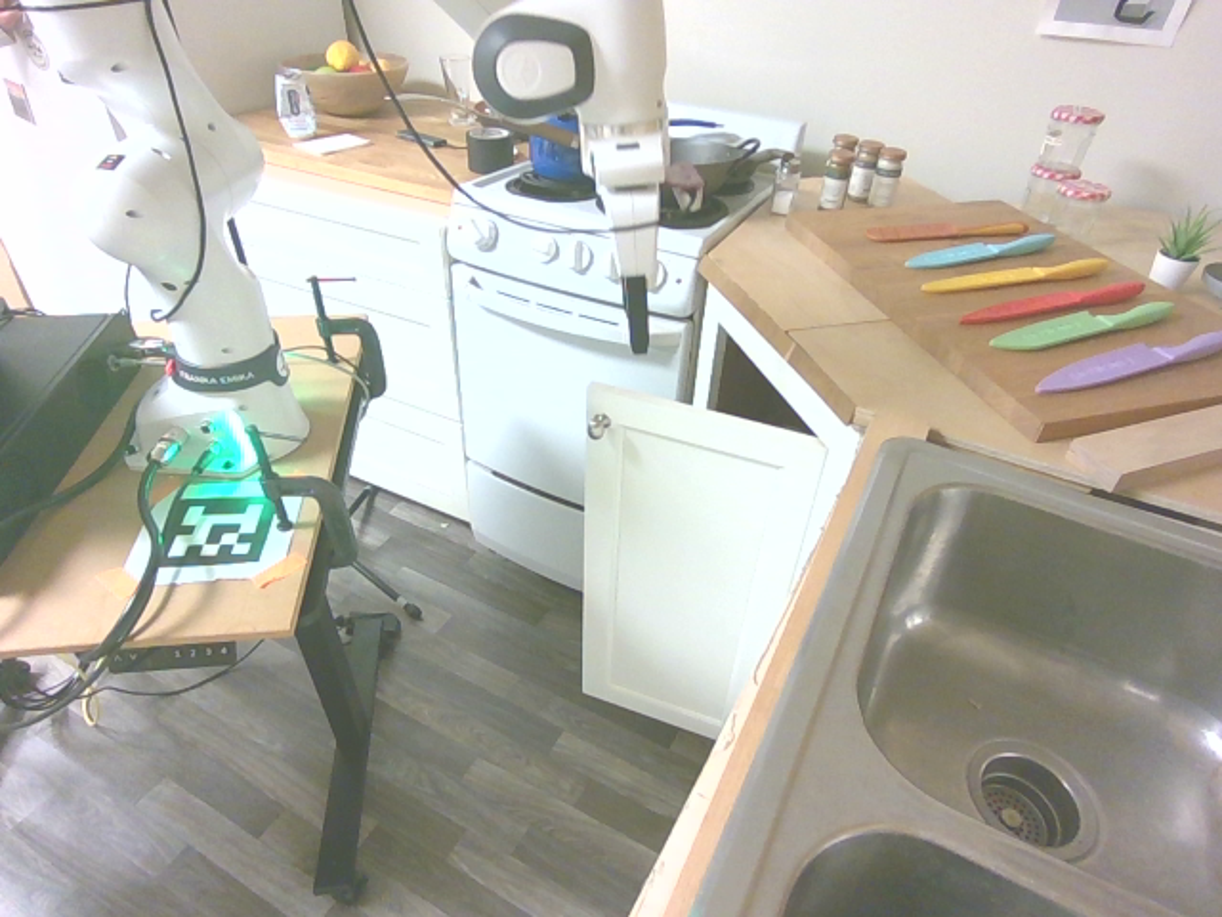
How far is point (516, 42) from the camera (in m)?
0.64
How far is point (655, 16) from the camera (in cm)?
65.5
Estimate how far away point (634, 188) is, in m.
0.68
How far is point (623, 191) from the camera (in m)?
0.68
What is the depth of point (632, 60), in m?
0.66
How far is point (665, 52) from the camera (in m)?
0.68
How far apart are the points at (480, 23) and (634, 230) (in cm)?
27.7
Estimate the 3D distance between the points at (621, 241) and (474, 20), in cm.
28.1
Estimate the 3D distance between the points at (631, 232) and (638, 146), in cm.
8.0
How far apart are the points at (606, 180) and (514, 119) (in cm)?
10.6
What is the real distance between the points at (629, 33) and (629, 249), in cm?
18.0
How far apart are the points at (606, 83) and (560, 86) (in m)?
0.04
